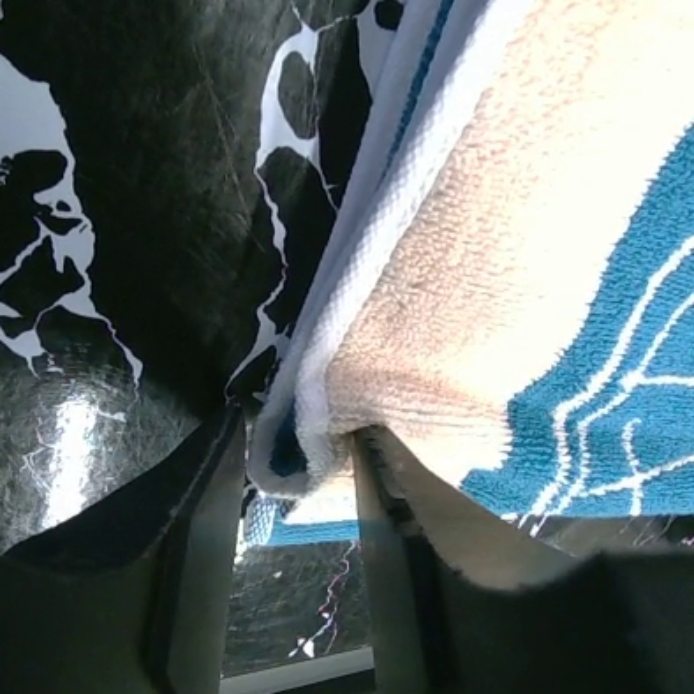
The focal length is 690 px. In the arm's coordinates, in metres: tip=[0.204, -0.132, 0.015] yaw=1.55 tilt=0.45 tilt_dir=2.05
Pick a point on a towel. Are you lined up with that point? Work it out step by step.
Towel: pixel (590, 291)
Going straight down, the gripper lands at: (296, 431)
Gap right in the image: about 0.064 m
Gap up in the image: about 0.027 m
Image right, in the arm's axes = (cos(yaw), sin(yaw)) = (cos(1.55), sin(1.55)) = (0.021, 1.000)
Image up, in the arm's axes = (-sin(yaw), cos(yaw)) = (-1.000, 0.021)
Move = gap right * image right + gap up * image up = 0.064 * (0.021, 1.000) + 0.027 * (-1.000, 0.021) = (-0.026, 0.065) m
Target = tip + move = (0.204, -0.132) + (-0.026, 0.065) = (0.178, -0.067) m
Length of the move = sqrt((-0.026)^2 + 0.065^2) = 0.070 m
Lined up (within 0.02 m)? 0.070 >= 0.02, so no
